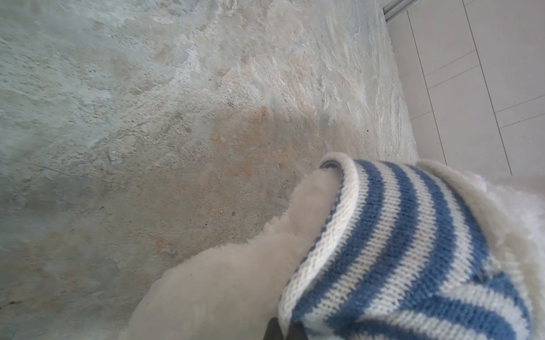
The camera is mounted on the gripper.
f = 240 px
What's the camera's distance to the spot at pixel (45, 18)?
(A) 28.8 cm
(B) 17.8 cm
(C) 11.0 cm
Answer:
B
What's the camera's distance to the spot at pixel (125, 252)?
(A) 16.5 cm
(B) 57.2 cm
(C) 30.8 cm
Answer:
A
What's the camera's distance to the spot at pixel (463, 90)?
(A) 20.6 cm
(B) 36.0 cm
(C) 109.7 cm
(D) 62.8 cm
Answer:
D
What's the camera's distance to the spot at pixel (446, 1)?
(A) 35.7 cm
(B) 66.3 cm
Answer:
B
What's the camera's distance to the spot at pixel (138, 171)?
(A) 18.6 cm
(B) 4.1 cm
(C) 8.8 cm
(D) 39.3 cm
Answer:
A
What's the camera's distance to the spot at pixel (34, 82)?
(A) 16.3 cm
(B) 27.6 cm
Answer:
A
